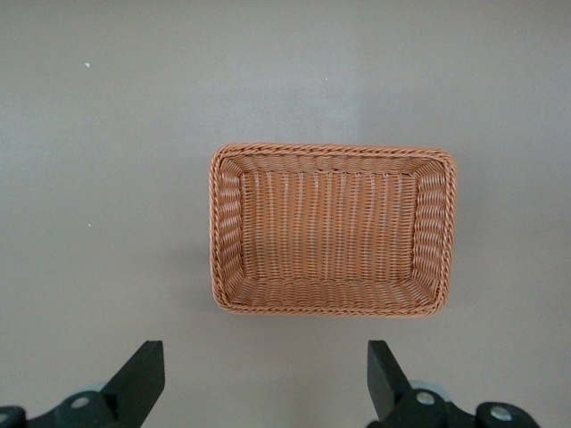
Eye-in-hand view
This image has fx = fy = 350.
How far is point <186, 195> away from point <459, 261> (centimeters)? Digits only.
Answer:
44.7
how far away is point <253, 38> from the camera in this shot
[centimeters] Digits only.
Answer:
50.8
In this picture, how far from the camera is point <182, 120> (centimeters)? Digits only.
Answer:
52.4
What's the straight distance from point <253, 38> over to point <182, 120> (centimeters)? Digits only.
Answer:
16.1
Would you say point <186, 195> lies more than 35 centimetres from where the camera is? Write 1 for yes and 0 for no.
Answer:
1
the camera and point <32, 186> more than 29 centimetres apart? Write 1 for yes and 0 for no.
Answer:
1
